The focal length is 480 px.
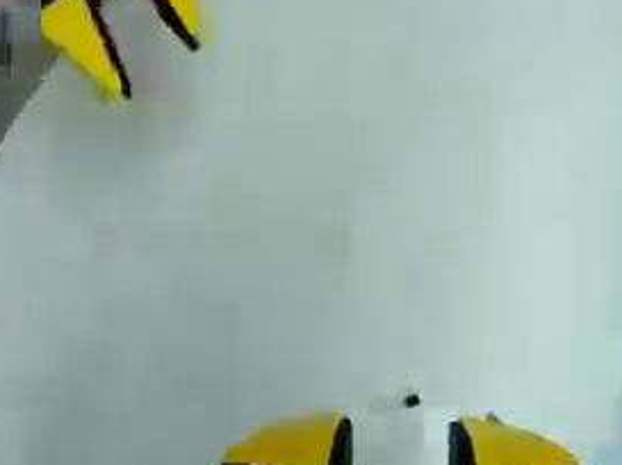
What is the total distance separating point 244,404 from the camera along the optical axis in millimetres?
161

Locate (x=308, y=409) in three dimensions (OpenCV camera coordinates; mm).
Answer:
(-2, 61, 159)

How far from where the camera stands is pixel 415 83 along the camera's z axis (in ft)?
0.669

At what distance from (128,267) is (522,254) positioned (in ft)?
0.505

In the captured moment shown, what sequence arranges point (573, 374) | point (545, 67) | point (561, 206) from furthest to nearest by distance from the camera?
point (545, 67), point (561, 206), point (573, 374)

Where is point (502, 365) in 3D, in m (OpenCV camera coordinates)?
(0.066, 0.049, 0.157)

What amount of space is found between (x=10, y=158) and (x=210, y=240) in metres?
0.123

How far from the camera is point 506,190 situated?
18.2 cm

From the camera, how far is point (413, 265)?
0.570 ft

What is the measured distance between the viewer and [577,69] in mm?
203

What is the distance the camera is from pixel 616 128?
18.9 cm

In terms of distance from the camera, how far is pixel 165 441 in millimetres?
158

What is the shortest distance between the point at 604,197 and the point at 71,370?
0.759 ft

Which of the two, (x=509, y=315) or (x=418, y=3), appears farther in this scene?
(x=418, y=3)

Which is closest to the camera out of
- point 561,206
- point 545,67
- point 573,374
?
point 573,374

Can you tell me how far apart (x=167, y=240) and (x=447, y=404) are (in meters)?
0.121

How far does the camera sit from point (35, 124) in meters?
0.212

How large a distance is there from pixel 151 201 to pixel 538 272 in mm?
157

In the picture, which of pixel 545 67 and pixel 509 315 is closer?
pixel 509 315

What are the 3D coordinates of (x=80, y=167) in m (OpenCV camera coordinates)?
(-0.106, -0.027, 0.200)

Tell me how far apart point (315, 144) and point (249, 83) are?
0.046 metres

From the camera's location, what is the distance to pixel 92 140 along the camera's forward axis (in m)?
0.205

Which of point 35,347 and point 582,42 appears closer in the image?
point 35,347
